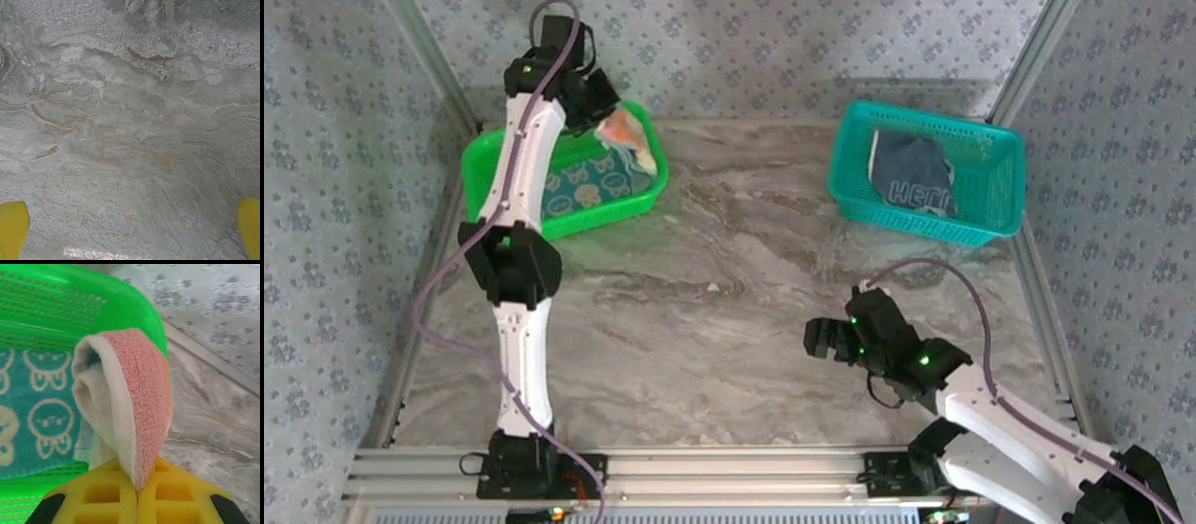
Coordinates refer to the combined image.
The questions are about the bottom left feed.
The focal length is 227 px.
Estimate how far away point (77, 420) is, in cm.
27.3
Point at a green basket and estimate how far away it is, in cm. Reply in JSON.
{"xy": [33, 294], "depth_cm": 22.1}
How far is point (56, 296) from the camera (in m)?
0.23
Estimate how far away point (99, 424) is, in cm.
9.1
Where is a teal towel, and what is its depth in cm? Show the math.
Position in the image: (10, 414)
Edges: (13, 350), (13, 476)
Size in pixels = 476 - 350 = 126 px
Real size ≈ 13.9 cm
Depth = focal length · real size / size in pixels = 227 · 13.9 / 126 = 25.0 cm
